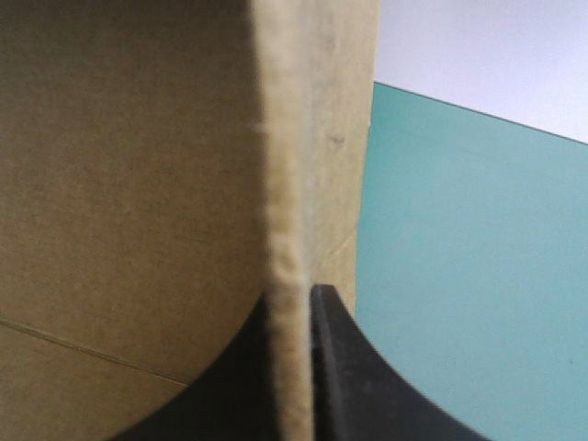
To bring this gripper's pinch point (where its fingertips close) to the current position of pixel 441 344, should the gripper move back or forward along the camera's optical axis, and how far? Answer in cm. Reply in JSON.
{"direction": "forward", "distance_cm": 24.8}

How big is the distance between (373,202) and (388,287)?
8.5cm

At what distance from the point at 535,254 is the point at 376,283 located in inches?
5.53

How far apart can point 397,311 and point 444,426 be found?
336 millimetres

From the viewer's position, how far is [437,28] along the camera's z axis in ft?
1.613

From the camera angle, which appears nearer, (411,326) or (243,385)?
(243,385)

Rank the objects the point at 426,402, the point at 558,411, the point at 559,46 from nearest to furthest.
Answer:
the point at 426,402 < the point at 558,411 < the point at 559,46

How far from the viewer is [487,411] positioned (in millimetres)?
345

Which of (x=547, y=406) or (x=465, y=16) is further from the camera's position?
(x=465, y=16)

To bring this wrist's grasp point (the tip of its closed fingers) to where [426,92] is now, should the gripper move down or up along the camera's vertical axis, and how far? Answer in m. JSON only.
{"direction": "up", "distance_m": 0.147}

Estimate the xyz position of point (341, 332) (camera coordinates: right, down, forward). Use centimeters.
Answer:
(1.0, 2.7, 9.3)

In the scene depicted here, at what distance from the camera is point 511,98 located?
47.2 cm

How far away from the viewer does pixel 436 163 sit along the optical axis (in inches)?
17.91

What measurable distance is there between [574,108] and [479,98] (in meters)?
0.091

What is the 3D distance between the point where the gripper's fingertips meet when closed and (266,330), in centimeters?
2.9

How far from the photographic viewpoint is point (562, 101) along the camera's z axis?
0.462 metres

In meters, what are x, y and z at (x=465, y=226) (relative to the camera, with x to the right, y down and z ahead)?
(0.158, 0.025, 0.419)

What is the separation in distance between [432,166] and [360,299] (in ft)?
0.511

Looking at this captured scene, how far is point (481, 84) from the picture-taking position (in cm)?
47.9

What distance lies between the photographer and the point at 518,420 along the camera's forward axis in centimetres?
34.0

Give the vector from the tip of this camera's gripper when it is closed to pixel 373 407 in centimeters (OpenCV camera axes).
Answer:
(1.1, -0.1, -5.4)

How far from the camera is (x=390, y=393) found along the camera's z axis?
0.073m

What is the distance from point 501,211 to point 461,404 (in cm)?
17.5

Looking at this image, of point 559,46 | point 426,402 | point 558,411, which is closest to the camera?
point 426,402

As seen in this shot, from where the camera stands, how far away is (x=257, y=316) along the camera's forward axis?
0.100 metres

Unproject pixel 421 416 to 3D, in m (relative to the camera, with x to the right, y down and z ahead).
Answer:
(0.018, 0.031, 0.066)

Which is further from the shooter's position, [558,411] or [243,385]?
[558,411]
